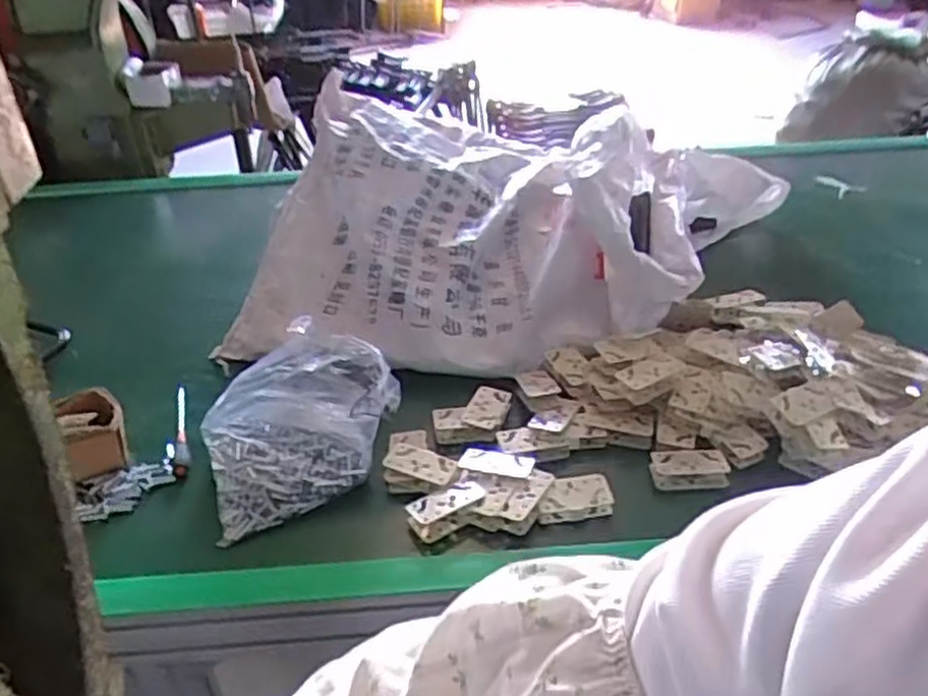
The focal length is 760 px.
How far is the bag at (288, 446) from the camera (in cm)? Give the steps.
Edge pixels: (217, 545), (394, 377)
True span across the view ≈ 27.9 cm
Span in pixels = √((394 - 217)² + (545 - 377)²) = 244 px
Distance from the camera = focal length · true span / span in pixels = 760 · 27.9 / 244 = 86.9 cm
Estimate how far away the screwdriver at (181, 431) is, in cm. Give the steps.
Edge pixels: (184, 386), (179, 478)
True span across the view ≈ 11.3 cm
Span in pixels = √((184 - 179)² + (478 - 386)²) = 92 px
Distance from the camera = focal length · true span / span in pixels = 760 · 11.3 / 92 = 93.3 cm
